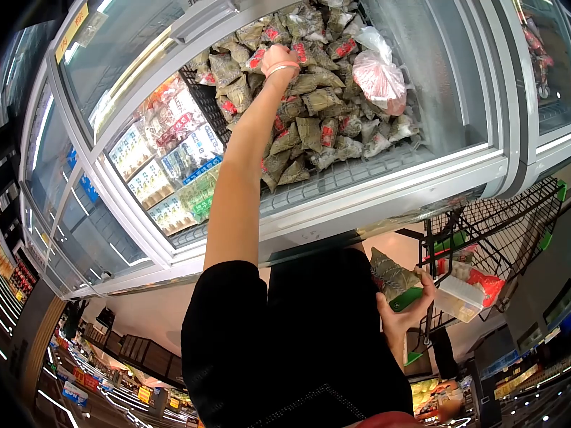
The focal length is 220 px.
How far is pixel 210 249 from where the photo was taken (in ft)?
0.756

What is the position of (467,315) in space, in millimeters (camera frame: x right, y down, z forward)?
(555, 319, 447)

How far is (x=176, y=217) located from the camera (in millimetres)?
768

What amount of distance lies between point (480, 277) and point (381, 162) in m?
0.439

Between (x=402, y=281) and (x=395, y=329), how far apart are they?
0.293 feet

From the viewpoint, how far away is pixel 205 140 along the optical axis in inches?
22.99

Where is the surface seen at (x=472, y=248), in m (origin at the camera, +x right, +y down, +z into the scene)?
(0.552, 0.104, 0.471)

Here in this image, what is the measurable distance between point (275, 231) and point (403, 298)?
0.270 metres

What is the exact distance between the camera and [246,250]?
23.3cm

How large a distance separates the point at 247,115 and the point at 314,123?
28.6cm

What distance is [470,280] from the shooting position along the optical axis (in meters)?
0.434

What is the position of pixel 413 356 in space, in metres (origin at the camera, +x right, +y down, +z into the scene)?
(0.457, 0.528, 0.578)

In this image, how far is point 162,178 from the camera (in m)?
0.670

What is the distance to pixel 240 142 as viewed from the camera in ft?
0.923

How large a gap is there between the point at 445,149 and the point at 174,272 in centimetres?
67.5

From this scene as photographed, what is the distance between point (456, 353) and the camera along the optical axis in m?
3.300

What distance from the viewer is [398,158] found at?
1.617 ft
